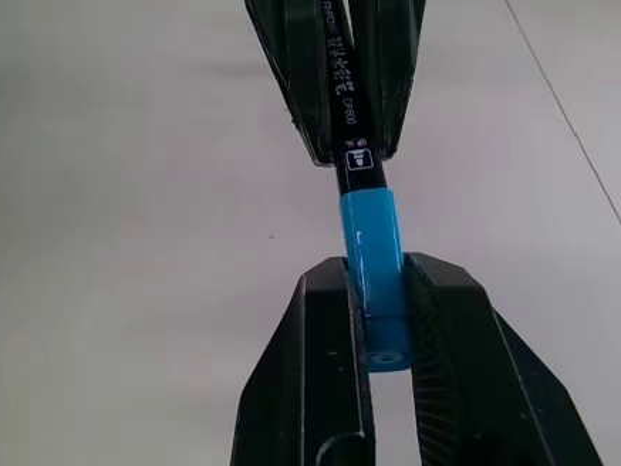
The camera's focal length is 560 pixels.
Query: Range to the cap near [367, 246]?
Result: The scene depth at the cap near [367, 246] is 9.8 cm.
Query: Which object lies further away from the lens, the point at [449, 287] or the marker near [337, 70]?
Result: Looking at the point at [449, 287] and the marker near [337, 70], the one further back is the marker near [337, 70].
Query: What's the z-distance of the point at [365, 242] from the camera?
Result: The depth of the point at [365, 242] is 9.8 cm.
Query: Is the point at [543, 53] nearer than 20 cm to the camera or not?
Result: No
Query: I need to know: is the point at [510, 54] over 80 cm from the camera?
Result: No
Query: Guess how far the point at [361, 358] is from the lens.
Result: The scene depth at the point at [361, 358] is 7.0 cm.
